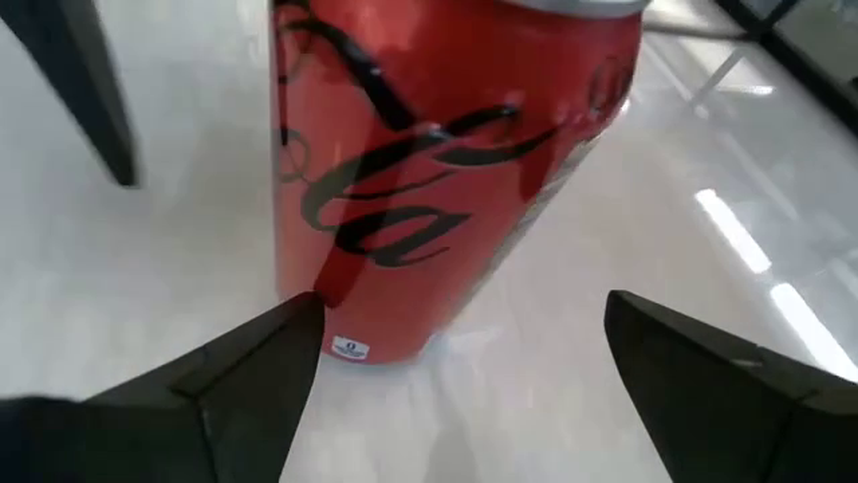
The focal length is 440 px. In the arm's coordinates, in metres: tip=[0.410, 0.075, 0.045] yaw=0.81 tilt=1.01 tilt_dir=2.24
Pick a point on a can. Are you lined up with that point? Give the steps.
Can: pixel (429, 175)
Going straight down, the gripper lands at: (470, 315)
Offset right in the image ~ -0.020 m
Offset up in the image ~ 0.002 m
Image right, in the arm's axes = (cos(yaw), sin(yaw)) = (cos(0.81), sin(0.81)) = (0.689, 0.724)
Image up, in the arm's axes = (-sin(yaw), cos(yaw)) = (-0.724, 0.689)
Move = offset right * image right + offset up * image up = -0.020 * (0.689, 0.724) + 0.002 * (-0.724, 0.689) = (-0.015, -0.013) m
New position = tip + move = (0.410, 0.075) + (-0.015, -0.013) = (0.395, 0.062) m
Length of the move = sqrt((-0.015)**2 + (-0.013)**2) = 0.01985 m
Lined up (within 0.02 m)? 0.01985 < 0.02, so yes
